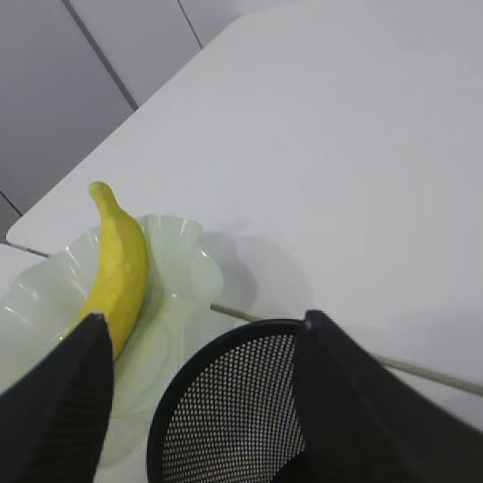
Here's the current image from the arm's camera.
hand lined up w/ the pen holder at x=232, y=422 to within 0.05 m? No.
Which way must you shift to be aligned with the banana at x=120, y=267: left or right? Left.
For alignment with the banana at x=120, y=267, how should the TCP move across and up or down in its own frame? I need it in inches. 2.3 in left / 4.7 in down.
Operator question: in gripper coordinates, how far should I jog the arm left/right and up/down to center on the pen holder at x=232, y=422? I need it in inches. 0.6 in right / 3.6 in down.
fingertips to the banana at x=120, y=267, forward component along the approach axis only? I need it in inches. 9.3 in.
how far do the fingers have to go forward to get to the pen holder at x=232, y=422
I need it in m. 0.056 m.
